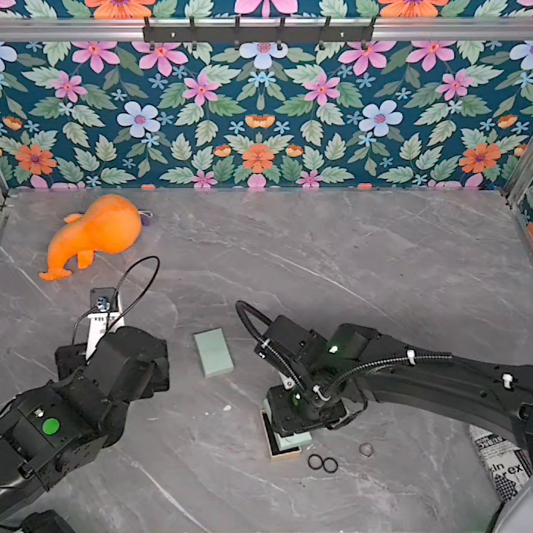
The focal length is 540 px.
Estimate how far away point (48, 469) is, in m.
0.490
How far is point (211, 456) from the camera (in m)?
0.862
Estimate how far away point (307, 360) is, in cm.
66.5
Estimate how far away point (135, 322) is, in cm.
102.3
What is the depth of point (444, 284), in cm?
106.9
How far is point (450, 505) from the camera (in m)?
0.816
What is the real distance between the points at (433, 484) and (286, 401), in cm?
29.1
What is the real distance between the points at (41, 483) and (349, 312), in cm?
68.3
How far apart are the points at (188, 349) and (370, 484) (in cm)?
37.4
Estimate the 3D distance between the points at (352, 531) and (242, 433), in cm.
21.6
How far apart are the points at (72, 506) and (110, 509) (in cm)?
5.9
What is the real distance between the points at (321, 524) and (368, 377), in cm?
35.8
